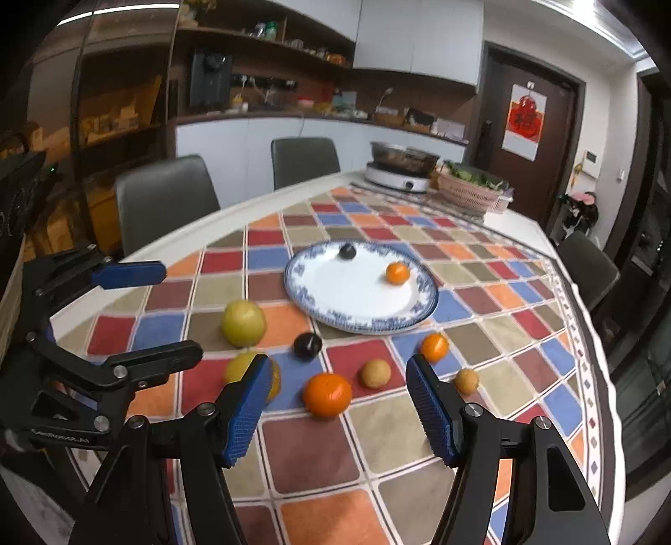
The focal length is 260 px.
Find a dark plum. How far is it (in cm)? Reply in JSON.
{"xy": [307, 345], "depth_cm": 24.2}
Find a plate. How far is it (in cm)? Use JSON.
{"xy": [335, 312], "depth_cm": 30.2}
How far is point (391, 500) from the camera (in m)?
0.147
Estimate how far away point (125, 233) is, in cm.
59.9
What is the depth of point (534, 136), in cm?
146.6
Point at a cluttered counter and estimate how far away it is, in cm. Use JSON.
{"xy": [271, 113], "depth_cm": 106.6}
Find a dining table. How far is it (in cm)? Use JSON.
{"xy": [419, 439], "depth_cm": 19.2}
